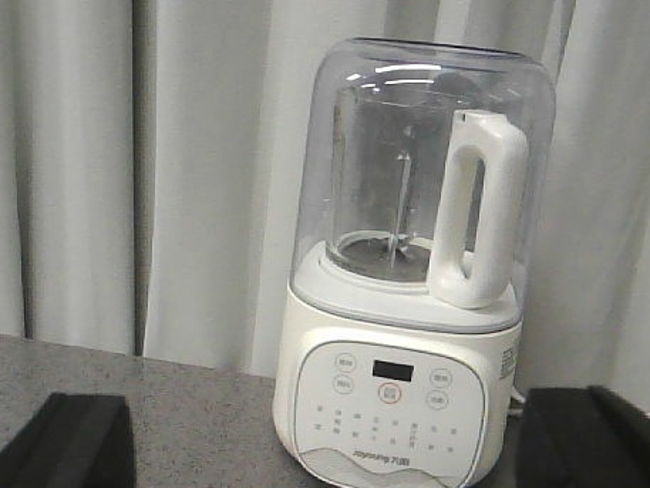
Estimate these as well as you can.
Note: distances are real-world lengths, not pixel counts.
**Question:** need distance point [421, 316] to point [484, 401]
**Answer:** 0.079 m

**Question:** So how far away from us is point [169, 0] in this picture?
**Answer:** 0.658 m

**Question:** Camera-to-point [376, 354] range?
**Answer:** 0.533 m

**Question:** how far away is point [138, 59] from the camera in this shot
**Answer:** 0.715 m

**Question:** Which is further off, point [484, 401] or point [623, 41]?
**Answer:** point [623, 41]

